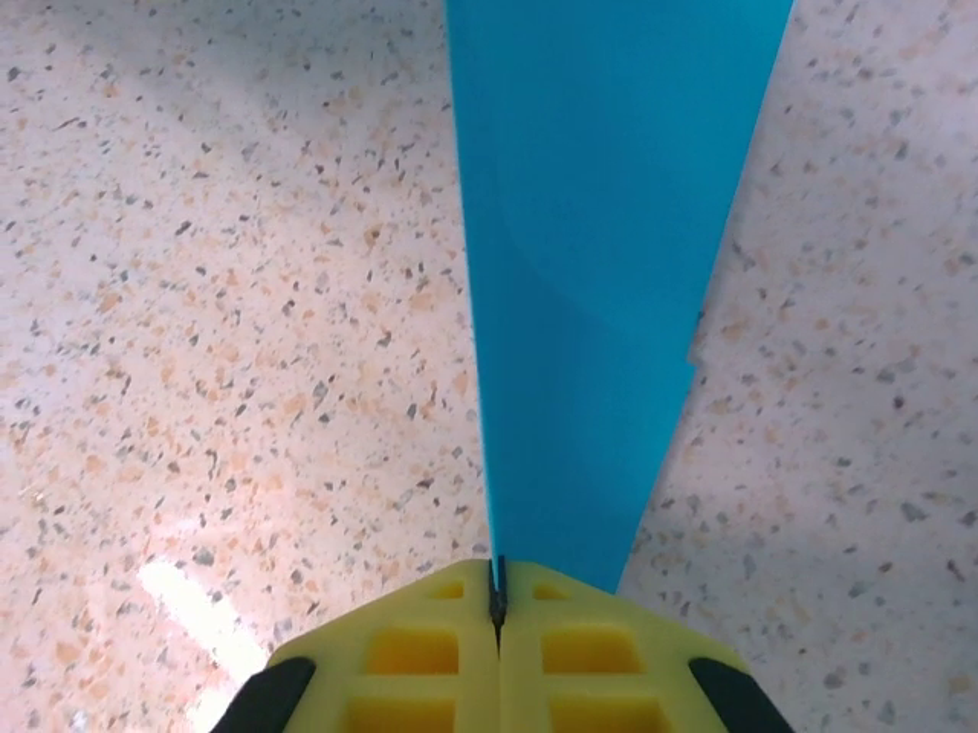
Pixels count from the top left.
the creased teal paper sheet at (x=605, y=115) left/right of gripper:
right
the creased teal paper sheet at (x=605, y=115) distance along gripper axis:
3 in
